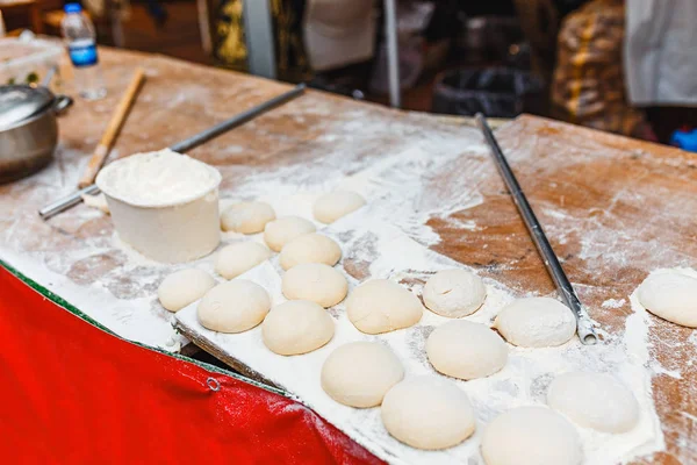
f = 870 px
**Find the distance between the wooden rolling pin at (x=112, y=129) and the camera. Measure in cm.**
190.0 centimetres.

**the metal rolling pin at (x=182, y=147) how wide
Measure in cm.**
2.2 centimetres.

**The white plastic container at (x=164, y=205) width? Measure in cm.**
21.7 centimetres.

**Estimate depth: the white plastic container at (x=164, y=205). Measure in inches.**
52.6 inches.

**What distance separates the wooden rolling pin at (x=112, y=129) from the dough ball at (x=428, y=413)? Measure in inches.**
44.9 inches.

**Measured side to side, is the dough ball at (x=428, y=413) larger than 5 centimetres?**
Yes.

